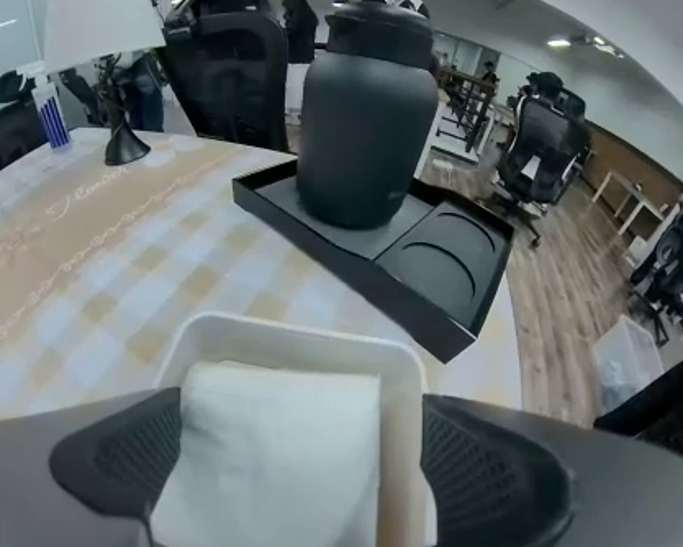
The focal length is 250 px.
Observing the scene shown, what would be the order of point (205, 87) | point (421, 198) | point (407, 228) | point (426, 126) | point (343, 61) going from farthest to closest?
point (205, 87), point (421, 198), point (407, 228), point (426, 126), point (343, 61)

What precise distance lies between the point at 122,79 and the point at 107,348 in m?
0.489

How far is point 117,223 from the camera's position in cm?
24.0

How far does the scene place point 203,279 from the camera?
0.701 ft

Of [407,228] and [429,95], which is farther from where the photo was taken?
[407,228]

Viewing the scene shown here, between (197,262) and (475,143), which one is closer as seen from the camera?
(197,262)

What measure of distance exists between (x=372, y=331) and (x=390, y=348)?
8.1cm

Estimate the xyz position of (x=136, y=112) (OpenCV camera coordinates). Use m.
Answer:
(-1.400, -1.180, 1.206)

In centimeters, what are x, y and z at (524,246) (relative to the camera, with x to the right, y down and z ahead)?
(156.7, -22.9, 192.3)

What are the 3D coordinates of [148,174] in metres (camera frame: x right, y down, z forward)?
(-0.323, -0.175, 0.328)

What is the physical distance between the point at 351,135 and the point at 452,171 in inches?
115.04

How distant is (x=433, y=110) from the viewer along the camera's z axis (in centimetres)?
20.8

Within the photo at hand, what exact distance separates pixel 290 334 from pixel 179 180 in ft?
1.144

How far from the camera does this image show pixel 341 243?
0.266 m

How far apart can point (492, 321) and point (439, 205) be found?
16.7 centimetres

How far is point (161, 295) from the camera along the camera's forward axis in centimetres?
19.1

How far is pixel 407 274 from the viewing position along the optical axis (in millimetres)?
229

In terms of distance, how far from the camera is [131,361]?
146 millimetres

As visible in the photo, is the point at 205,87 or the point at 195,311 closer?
the point at 195,311

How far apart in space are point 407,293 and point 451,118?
409.9 cm

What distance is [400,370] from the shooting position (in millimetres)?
137

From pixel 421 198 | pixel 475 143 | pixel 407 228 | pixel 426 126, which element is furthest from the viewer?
pixel 475 143

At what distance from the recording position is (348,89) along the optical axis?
18.5cm
